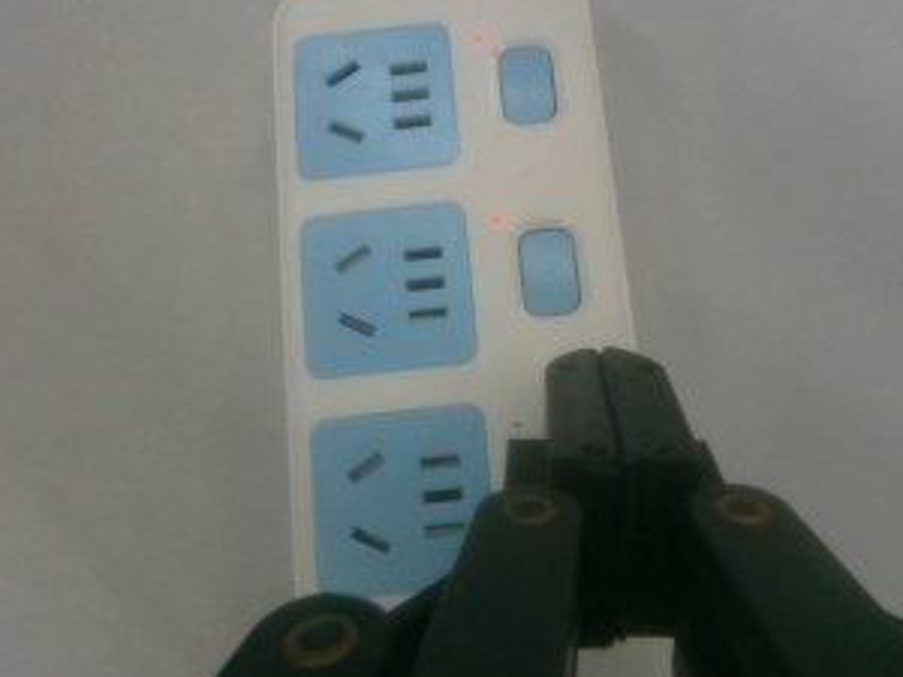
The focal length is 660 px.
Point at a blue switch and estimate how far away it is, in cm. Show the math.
Position in the image: (525, 70)
Endpoints: (504, 88), (552, 83)
Apparent size = √((552 − 504)² + (88 − 83)²) = 48 px
Actual size ≈ 1.0 cm
Depth = focal length × actual size ÷ apparent size = 660 × 1.0 ÷ 48 = 13.8 cm
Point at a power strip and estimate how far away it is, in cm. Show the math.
Position in the image: (456, 266)
Endpoints: (283, 300), (623, 285)
Apparent size = √((623 − 283)² + (300 − 285)²) = 340 px
Actual size ≈ 6.8 cm
Depth = focal length × actual size ÷ apparent size = 660 × 6.8 ÷ 340 = 13.2 cm
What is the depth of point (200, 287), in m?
0.163
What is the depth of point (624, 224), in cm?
16.4
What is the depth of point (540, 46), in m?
0.142
